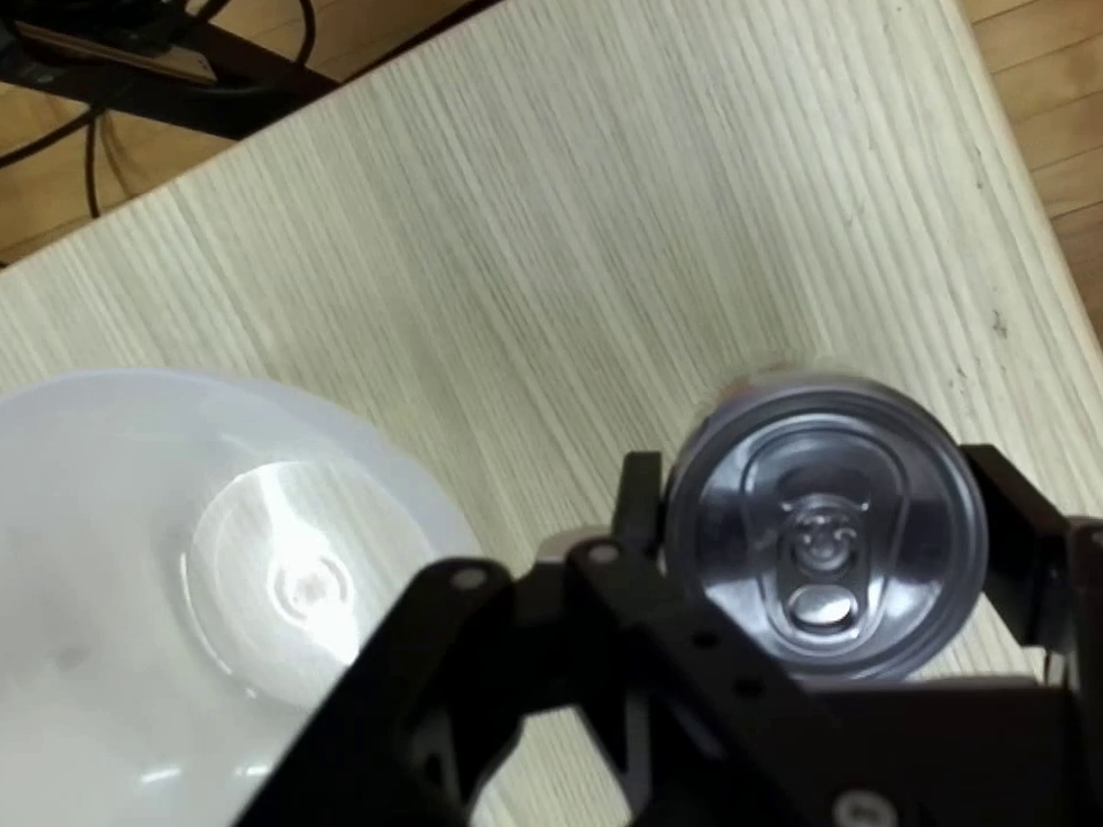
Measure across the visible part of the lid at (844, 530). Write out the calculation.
Physical size: about 5.7 cm
Endpoints: (707, 421), (962, 624)
Apparent size = sqrt((962 - 707)^2 + (624 - 421)^2) = 326 px
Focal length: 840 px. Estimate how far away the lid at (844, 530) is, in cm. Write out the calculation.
Distance = focal length * physical size / apparent size = 840 * 5.7 / 326 = 14.7 cm
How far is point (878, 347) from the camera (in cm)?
30.1
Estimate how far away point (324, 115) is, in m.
0.305
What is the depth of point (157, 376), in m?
0.235
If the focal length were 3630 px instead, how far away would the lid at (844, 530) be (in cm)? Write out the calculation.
Distance = focal length * physical size / apparent size = 3630 * 5.7 / 326 = 63.5 cm
